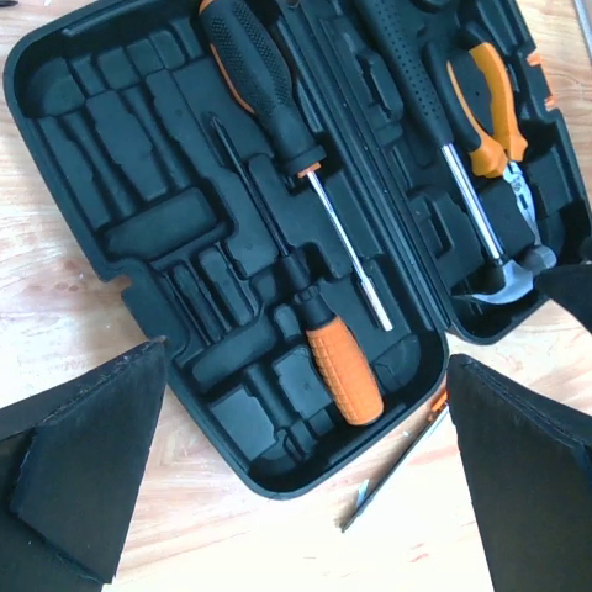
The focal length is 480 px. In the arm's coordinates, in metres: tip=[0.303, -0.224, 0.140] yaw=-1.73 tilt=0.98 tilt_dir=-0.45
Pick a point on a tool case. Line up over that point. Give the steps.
Tool case: pixel (116, 89)
Where the gripper would land: (221, 342)
Error right in the picture ~ -0.057 m
Error up in the picture ~ 0.121 m
Picture right, in the arm's axes = (cos(yaw), sin(yaw)) = (cos(-1.73), sin(-1.73)) = (-0.159, -0.987)
Picture up, in the arm's axes = (-sin(yaw), cos(yaw)) = (0.987, -0.159)
Move = error right * picture right + error up * picture up = -0.057 * (-0.159, -0.987) + 0.121 * (0.987, -0.159) = (0.128, 0.037) m
Target = tip + move = (0.303, -0.224) + (0.128, 0.037) = (0.431, -0.187) m
Distance to move = sqrt(0.128**2 + 0.037**2) = 0.133 m
Already lined up (within 0.02 m)? 0.133 >= 0.02, so no
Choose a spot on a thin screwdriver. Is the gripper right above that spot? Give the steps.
Thin screwdriver: pixel (255, 70)
Where the gripper would land: (221, 342)
Error right in the picture ~ 0.007 m
Error up in the picture ~ 0.135 m
Picture right, in the arm's axes = (cos(yaw), sin(yaw)) = (cos(-1.73), sin(-1.73)) = (-0.159, -0.987)
Picture up, in the arm's axes = (-sin(yaw), cos(yaw)) = (0.987, -0.159)
Move = error right * picture right + error up * picture up = 0.007 * (-0.159, -0.987) + 0.135 * (0.987, -0.159) = (0.132, -0.028) m
Target = tip + move = (0.303, -0.224) + (0.132, -0.028) = (0.435, -0.252) m
Distance to move = sqrt(0.132**2 + (-0.028)**2) = 0.135 m
Lined up (within 0.02 m)? 0.135 >= 0.02, so no
